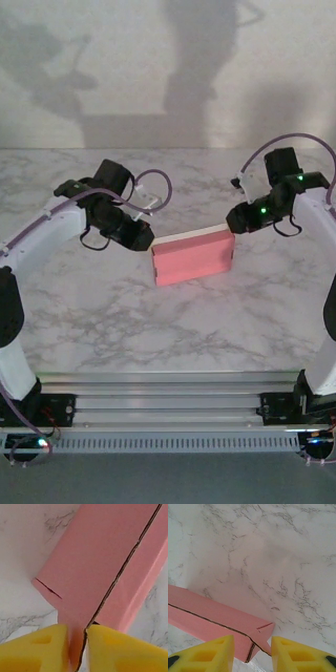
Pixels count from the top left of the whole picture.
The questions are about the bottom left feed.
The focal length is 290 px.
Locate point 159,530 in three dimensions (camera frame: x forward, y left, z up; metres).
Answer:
(0.115, -0.030, 0.023)

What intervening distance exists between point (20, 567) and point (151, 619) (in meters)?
0.133

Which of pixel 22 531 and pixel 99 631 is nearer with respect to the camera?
pixel 99 631

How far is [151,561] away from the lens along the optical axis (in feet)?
0.367

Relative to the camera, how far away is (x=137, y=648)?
3.02 inches

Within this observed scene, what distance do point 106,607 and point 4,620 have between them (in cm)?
14.4

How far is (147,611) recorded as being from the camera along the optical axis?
0.911 ft

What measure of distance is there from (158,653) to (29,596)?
171 millimetres

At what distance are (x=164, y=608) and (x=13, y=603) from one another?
0.142m

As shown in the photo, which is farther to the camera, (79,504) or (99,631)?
(79,504)

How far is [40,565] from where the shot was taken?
0.767ft

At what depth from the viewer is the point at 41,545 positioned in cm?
23.1

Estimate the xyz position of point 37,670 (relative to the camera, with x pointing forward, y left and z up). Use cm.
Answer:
(7.1, 1.1, -1.9)

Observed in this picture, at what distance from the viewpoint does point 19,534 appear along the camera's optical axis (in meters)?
0.223

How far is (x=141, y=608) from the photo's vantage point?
275mm

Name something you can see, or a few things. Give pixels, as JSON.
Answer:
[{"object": "box", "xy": [136, 520]}]

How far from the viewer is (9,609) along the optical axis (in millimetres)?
231
